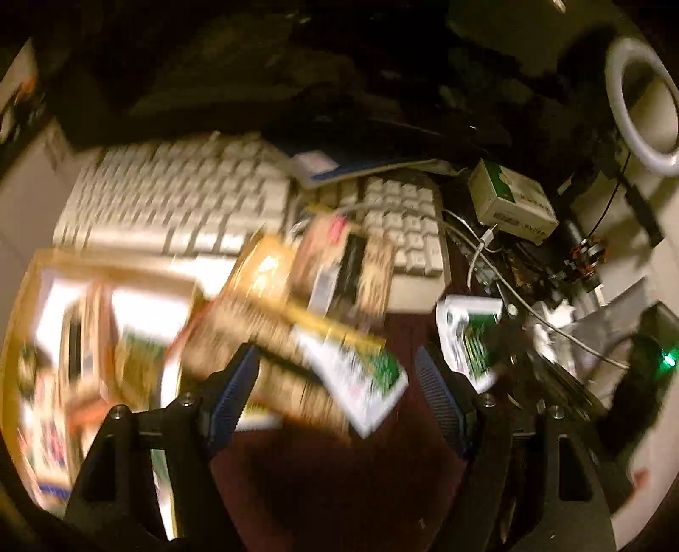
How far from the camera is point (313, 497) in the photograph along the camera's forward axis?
128mm

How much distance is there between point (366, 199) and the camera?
8.84 inches

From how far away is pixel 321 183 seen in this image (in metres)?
0.19

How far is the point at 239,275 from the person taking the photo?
0.549 ft

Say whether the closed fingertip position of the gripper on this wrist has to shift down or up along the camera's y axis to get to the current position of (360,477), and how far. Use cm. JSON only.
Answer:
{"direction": "down", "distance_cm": 9.9}

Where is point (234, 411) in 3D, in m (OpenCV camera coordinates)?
(-0.036, 0.047, 0.079)

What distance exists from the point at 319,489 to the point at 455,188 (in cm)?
31.0

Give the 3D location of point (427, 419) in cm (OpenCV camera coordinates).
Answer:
(6.9, 10.4, 16.7)

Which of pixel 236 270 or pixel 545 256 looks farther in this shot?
pixel 545 256

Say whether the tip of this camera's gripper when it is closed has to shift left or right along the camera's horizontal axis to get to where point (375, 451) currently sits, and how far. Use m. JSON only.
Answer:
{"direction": "right", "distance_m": 0.028}

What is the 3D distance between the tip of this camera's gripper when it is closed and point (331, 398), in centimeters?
3.3

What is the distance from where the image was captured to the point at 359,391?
0.481ft

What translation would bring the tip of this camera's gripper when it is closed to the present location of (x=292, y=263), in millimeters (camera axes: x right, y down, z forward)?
(-29, -47, 44)

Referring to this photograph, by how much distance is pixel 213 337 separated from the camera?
0.13 m

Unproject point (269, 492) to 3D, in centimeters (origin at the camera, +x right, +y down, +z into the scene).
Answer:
(-4.4, 13.9, 12.5)

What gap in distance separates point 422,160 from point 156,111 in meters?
0.29

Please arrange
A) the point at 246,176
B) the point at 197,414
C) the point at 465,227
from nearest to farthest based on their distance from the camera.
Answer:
the point at 197,414, the point at 246,176, the point at 465,227

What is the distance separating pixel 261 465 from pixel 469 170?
1.157 feet

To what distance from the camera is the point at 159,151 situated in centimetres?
20.0

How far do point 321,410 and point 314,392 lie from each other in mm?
11

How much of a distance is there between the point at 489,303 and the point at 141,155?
0.36 m

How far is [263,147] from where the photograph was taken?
0.22 meters

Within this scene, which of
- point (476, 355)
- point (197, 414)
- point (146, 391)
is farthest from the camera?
point (476, 355)

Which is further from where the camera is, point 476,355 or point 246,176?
point 246,176

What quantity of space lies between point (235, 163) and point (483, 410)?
0.25m

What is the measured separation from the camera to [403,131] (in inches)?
8.92

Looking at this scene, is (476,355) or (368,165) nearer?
(476,355)
